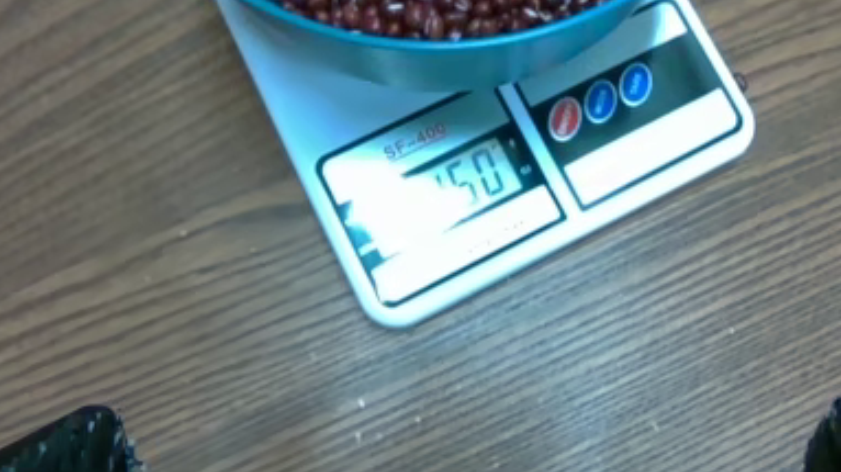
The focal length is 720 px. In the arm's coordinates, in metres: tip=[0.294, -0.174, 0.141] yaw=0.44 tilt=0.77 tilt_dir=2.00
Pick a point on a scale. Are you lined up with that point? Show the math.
Scale: pixel (460, 183)
Spot straight below the gripper: (467, 438)
Gap right in the picture ≈ -0.004 m
Gap up in the picture ≈ 0.081 m
Picture right, in the arm's axes = (cos(yaw), sin(yaw)) = (cos(0.44), sin(0.44)) = (0.905, 0.426)
Picture up, in the arm's axes = (-sin(yaw), cos(yaw)) = (-0.426, 0.905)
Move = gap right × picture right + gap up × picture up = -0.004 × (0.905, 0.426) + 0.081 × (-0.426, 0.905) = (-0.038, 0.072) m
Target = tip + move = (0.294, -0.174) + (-0.038, 0.072) = (0.256, -0.102) m
Distance to move = √((-0.038)² + 0.072²) = 0.081 m
Lined up (within 0.02 m)? 0.081 ≥ 0.02, so no
